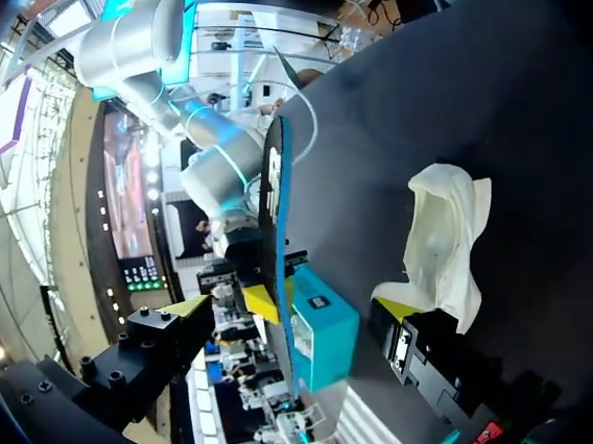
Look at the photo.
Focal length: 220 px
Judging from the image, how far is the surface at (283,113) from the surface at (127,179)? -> 6.03 m
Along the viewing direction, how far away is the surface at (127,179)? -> 4.71 m
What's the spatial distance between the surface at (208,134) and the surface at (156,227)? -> 6.32 m
